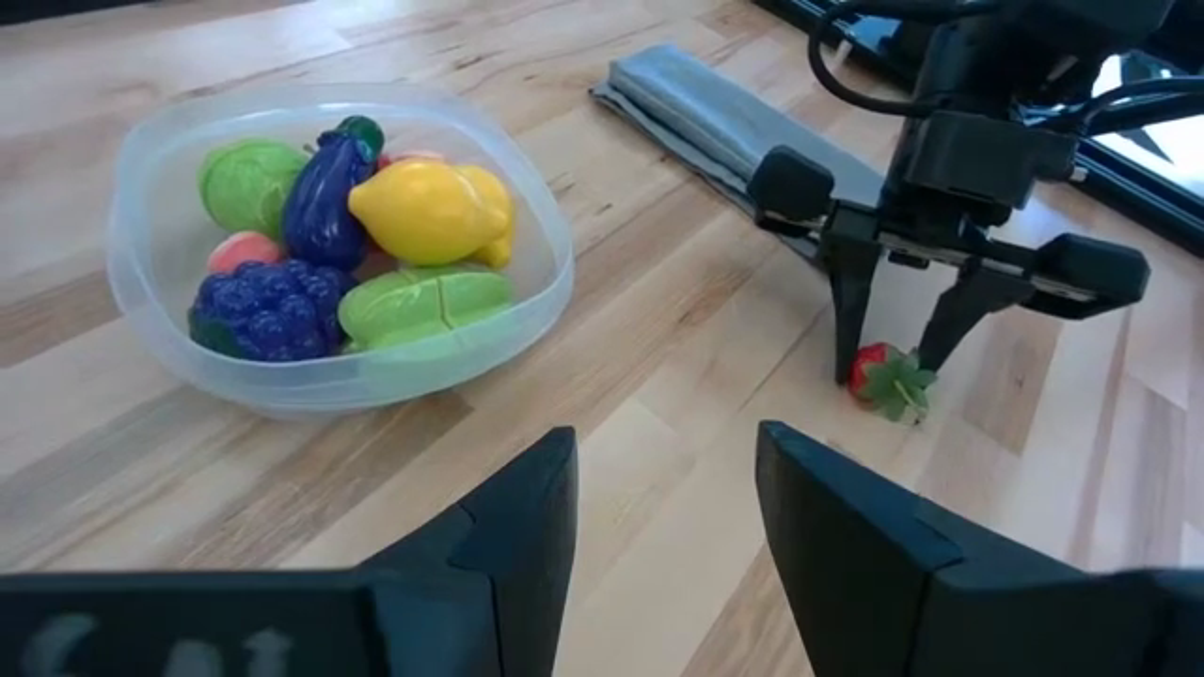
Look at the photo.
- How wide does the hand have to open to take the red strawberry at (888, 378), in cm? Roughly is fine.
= 4
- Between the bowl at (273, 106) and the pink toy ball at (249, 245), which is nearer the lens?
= pink toy ball
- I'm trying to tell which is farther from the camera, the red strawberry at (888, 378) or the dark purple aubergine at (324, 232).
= red strawberry
